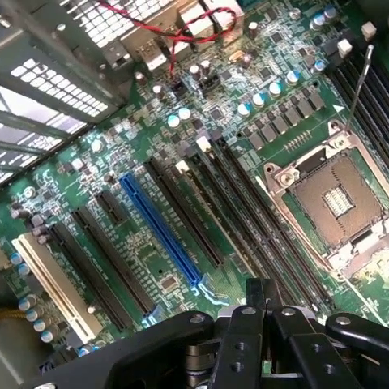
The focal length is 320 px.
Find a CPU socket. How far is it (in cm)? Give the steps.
Location: (334, 198)
Edge pixels: (305, 154), (369, 249)
Apparent size = sqrt((369 - 305)^2 + (249 - 154)^2) = 115 px
True size ≈ 8.3 cm
Depth = focal length * true size / apparent size = 320 * 8.3 / 115 = 23.1 cm
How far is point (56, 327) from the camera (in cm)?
22.9
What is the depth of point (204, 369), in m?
0.100
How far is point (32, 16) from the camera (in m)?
0.136
